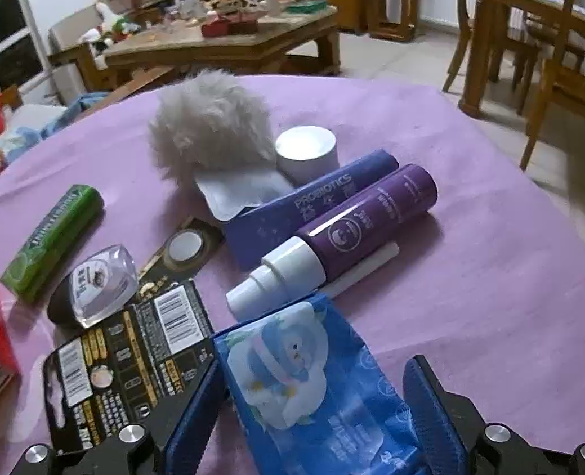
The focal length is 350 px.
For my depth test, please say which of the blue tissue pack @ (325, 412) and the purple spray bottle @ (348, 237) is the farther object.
The purple spray bottle.

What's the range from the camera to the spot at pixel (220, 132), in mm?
Approx. 156 millimeters.

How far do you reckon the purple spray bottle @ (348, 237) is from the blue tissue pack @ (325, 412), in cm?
Approx. 6.6 centimeters.

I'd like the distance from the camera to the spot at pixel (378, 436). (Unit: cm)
Approx. 8.7 centimeters.

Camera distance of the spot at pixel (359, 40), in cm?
Approx. 265.5 centimeters.

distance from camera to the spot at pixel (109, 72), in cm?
Approx. 217.3 centimeters.

